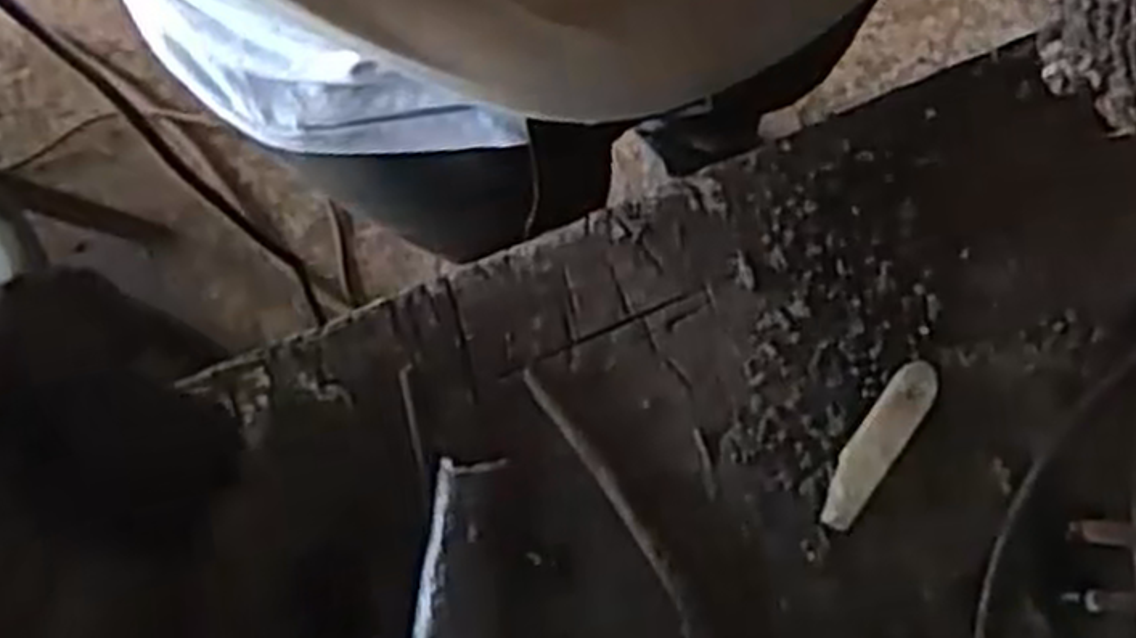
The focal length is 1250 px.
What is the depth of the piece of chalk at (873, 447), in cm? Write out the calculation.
Edge pixels: (932, 364), (822, 527)
Physical size ≈ 5.1 cm
Apparent size = √((932 - 822)² + (527 - 364)²) = 197 px
Distance from the camera = focal length · physical size / apparent size = 1250 · 5.1 / 197 = 32.4 cm
